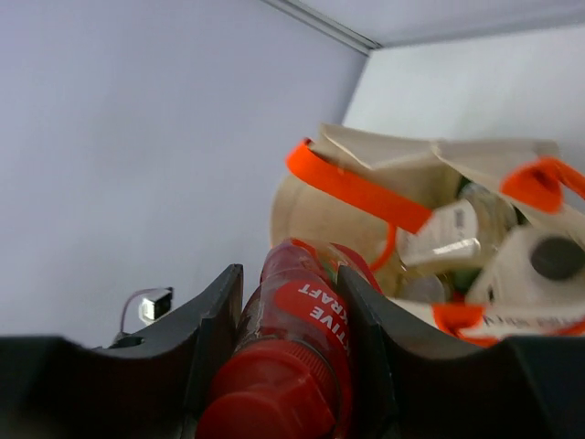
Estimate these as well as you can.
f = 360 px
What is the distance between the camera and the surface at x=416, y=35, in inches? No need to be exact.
roughly 28 in
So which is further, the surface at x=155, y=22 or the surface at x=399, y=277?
the surface at x=155, y=22
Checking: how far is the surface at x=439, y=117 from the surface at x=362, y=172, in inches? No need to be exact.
roughly 13 in
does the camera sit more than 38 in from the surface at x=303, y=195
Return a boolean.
false
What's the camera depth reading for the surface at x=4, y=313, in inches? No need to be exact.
roughly 32 in
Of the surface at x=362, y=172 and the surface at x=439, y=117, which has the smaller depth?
the surface at x=362, y=172
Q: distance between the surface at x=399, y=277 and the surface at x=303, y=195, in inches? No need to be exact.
roughly 7 in
